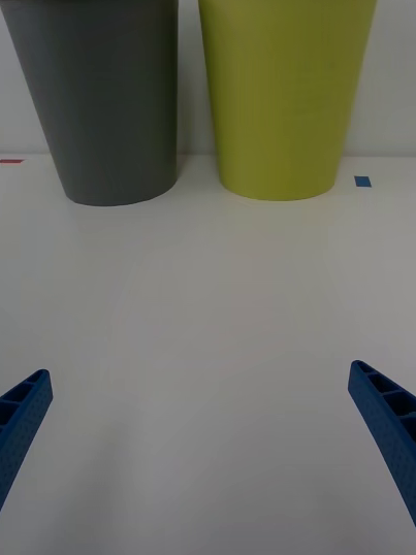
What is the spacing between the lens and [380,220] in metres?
0.45

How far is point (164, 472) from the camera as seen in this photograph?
0.22m

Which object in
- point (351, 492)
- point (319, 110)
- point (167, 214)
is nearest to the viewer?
point (351, 492)

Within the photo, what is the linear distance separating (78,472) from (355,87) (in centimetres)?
46.5

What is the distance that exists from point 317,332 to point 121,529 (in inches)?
7.20

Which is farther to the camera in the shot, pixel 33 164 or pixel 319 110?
pixel 33 164

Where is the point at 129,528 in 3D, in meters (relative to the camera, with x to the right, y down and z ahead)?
(-0.038, 0.122, 0.200)

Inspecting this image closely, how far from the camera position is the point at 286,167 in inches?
18.49

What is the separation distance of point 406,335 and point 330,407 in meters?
0.09

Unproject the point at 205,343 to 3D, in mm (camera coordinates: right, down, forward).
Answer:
(-2, 48, 302)

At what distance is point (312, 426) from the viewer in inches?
9.56

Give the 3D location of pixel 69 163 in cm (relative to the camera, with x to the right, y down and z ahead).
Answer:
(-16.8, -13.8, 48.1)

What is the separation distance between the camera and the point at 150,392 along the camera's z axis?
267 mm

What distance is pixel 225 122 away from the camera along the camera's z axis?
47.2 centimetres

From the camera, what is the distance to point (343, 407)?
25.3cm

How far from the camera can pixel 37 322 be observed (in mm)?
328

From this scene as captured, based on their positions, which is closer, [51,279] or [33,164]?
[51,279]

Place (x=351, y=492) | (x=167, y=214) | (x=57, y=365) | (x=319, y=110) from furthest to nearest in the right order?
(x=167, y=214)
(x=319, y=110)
(x=57, y=365)
(x=351, y=492)

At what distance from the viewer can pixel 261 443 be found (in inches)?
9.25

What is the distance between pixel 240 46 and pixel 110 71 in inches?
5.32

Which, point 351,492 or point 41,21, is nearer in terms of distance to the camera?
point 351,492

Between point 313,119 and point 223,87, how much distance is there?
0.349ft

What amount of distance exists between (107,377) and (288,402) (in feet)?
0.40
